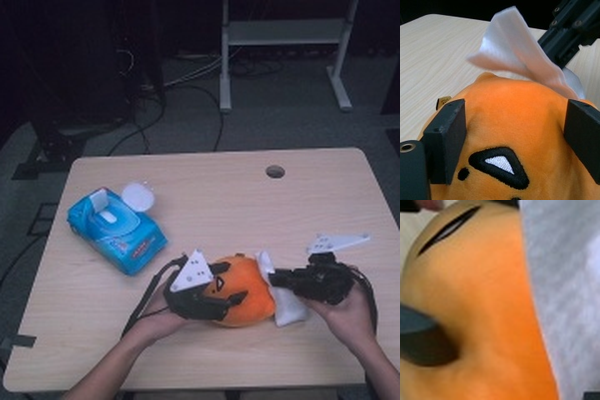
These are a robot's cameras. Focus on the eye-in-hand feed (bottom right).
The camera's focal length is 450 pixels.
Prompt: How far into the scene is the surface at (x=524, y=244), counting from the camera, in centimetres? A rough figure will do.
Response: 10

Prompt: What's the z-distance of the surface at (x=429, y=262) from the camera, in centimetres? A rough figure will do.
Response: 16

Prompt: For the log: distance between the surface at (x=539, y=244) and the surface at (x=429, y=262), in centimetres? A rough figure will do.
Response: 6

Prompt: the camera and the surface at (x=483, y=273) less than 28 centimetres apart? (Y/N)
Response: Y

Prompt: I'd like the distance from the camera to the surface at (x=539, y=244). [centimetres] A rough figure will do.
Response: 10

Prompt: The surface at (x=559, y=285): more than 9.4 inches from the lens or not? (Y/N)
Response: N

